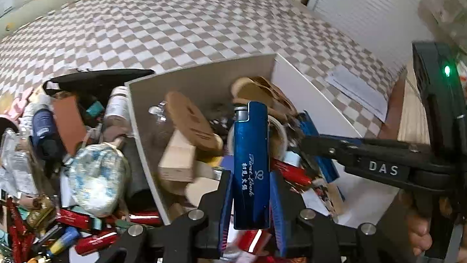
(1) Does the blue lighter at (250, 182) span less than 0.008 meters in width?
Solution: no
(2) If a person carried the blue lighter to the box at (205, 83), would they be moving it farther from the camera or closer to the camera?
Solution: farther
